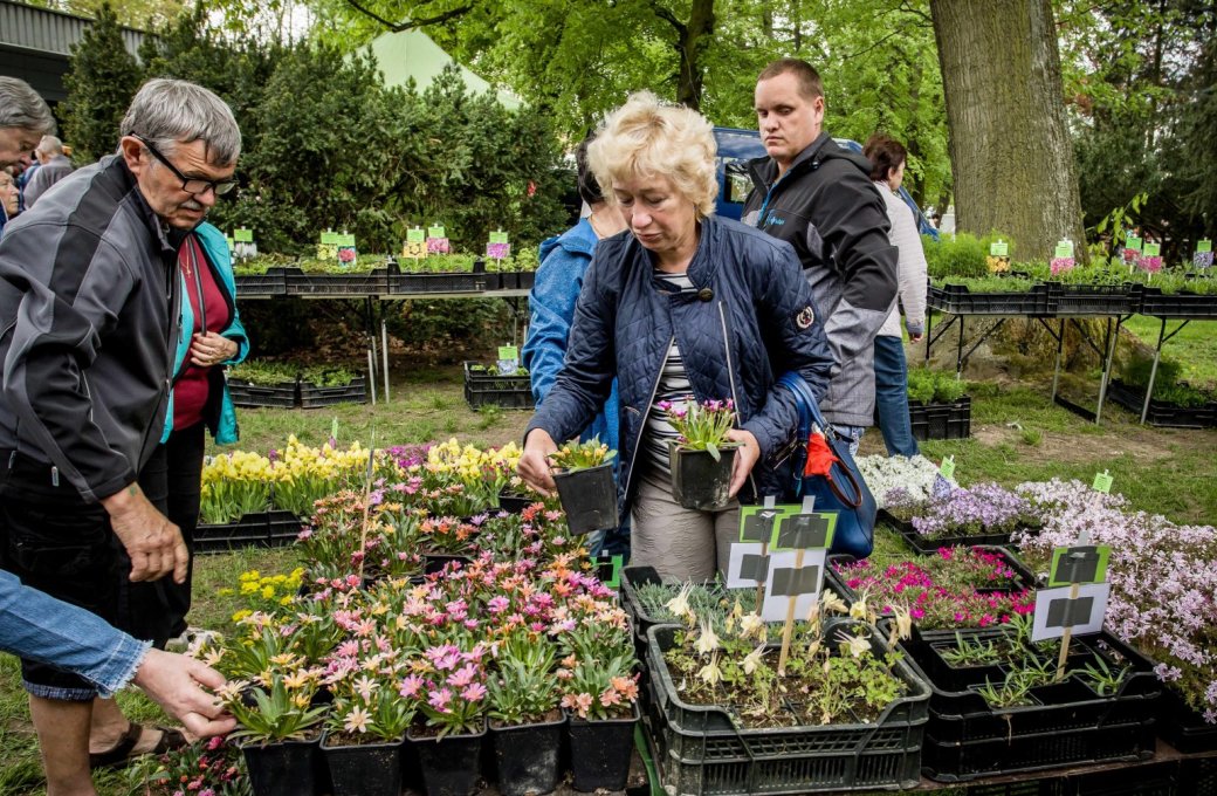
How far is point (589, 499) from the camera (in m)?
2.26
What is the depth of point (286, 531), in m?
4.55
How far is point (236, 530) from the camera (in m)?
4.52
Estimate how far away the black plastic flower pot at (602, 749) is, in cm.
193.4
